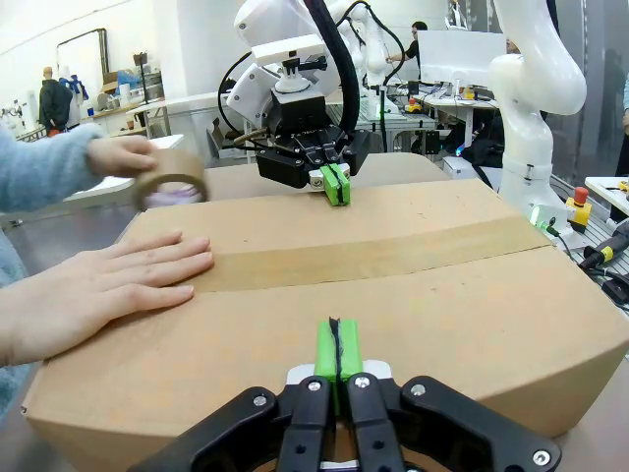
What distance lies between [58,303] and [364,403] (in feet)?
0.611

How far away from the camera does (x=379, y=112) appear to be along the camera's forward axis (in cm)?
211.8

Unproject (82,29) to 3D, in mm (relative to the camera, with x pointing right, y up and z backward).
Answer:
(-3222, 2954, -3567)

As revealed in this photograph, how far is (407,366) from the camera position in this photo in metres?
0.156

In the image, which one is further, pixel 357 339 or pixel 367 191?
pixel 367 191

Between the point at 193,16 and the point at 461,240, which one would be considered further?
the point at 193,16

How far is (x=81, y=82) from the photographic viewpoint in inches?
155.55

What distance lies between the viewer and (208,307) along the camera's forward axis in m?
0.206

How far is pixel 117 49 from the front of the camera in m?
3.910

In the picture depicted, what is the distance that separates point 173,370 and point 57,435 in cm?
8.0

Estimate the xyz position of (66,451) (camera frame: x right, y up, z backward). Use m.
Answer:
(-0.135, -0.116, -0.136)

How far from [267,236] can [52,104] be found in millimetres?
4968

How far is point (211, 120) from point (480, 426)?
4380 mm

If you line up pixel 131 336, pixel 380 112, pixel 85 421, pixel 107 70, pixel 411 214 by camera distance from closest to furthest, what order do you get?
pixel 85 421 → pixel 131 336 → pixel 411 214 → pixel 380 112 → pixel 107 70

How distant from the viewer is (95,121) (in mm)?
3610

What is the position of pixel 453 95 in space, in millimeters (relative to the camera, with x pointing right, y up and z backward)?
(932, 959, -2098)

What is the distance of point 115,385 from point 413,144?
2.447 meters

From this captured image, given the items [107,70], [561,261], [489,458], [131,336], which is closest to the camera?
[489,458]

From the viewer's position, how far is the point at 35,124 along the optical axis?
3.925 m

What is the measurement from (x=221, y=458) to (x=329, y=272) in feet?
0.508

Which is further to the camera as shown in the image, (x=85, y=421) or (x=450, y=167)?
(x=450, y=167)

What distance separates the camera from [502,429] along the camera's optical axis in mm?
75

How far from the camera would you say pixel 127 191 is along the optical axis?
85.0cm
